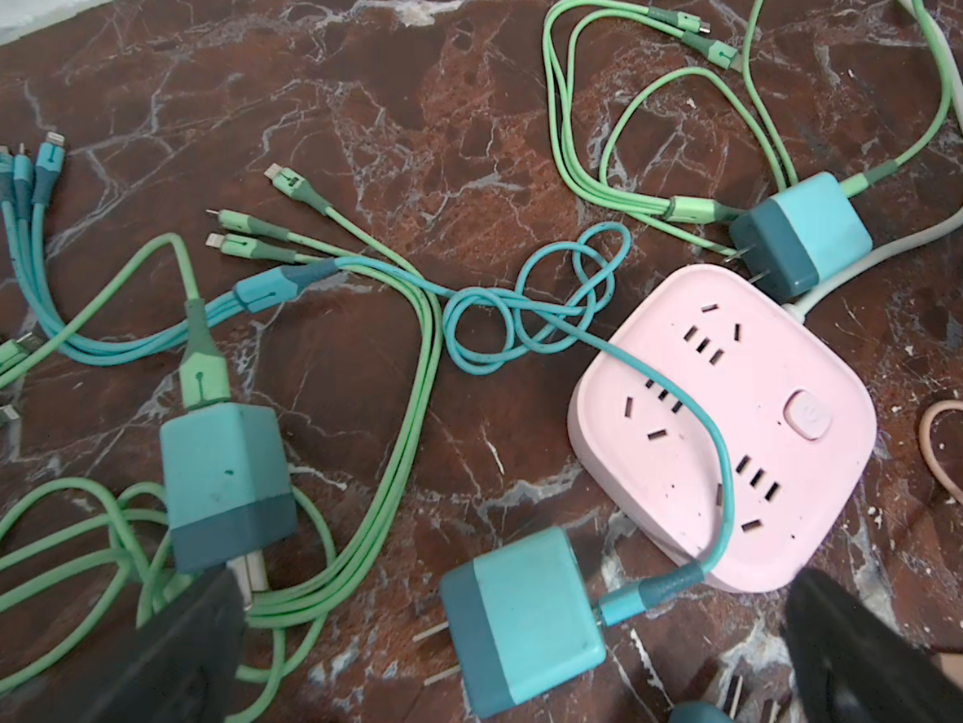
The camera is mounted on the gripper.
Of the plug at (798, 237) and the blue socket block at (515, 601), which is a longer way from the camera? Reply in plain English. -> Seen from the camera, of the plug at (798, 237) and the blue socket block at (515, 601) the further one is the plug.
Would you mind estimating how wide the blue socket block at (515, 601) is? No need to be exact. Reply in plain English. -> The breadth of the blue socket block at (515, 601) is about 5 centimetres.
